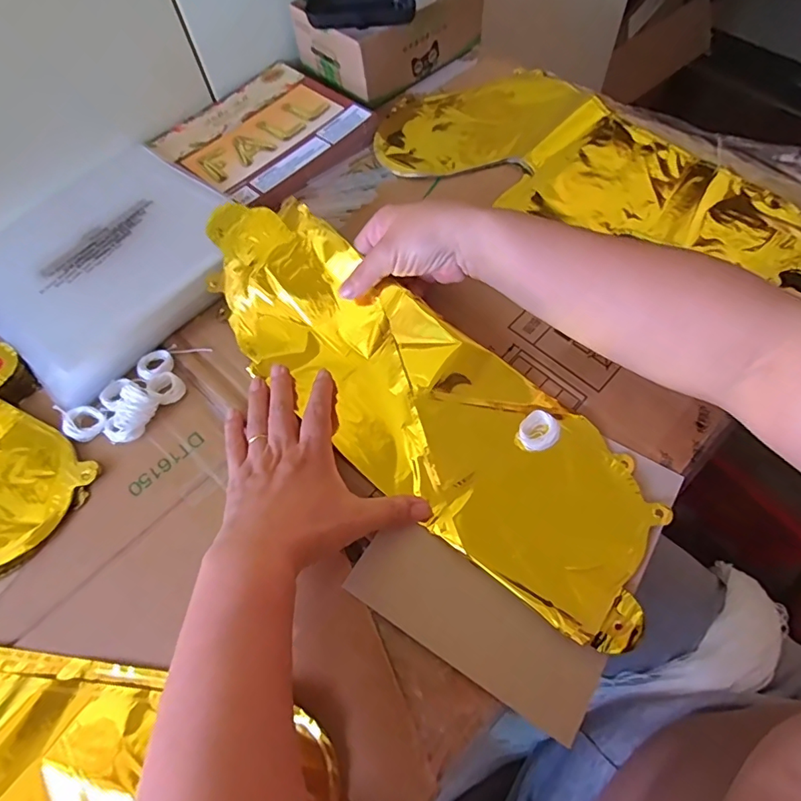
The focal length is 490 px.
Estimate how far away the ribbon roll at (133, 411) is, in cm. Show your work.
Opposite edges: (126, 379), (126, 443)
Physical span: about 5.0 cm
Span in the image = 443 - 379 = 64 px
Distance = focal length * physical span / span in the image = 490 * 5.0 / 64 = 38.3 cm
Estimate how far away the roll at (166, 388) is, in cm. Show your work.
Opposite edges: (145, 388), (186, 388)
Physical span: about 3.3 cm
Span in the image = 186 - 145 = 41 px
Distance = focal length * physical span / span in the image = 490 * 3.3 / 41 = 39.4 cm
